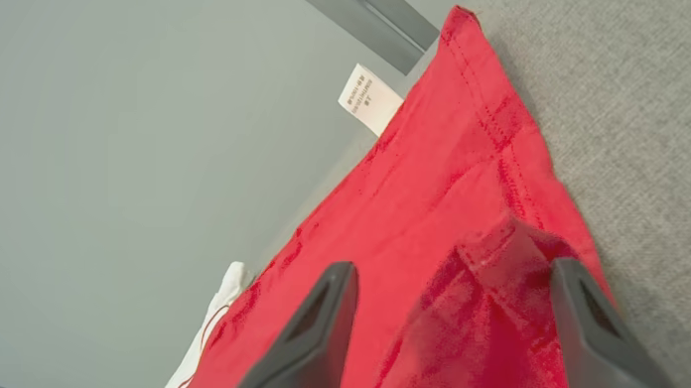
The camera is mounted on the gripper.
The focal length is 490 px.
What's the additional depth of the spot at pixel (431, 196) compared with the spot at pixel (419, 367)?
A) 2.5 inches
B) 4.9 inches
A

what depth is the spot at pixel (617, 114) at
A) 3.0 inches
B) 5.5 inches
B

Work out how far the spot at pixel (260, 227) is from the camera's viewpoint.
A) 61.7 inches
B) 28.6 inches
B

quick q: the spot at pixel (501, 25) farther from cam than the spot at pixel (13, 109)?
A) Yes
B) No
B

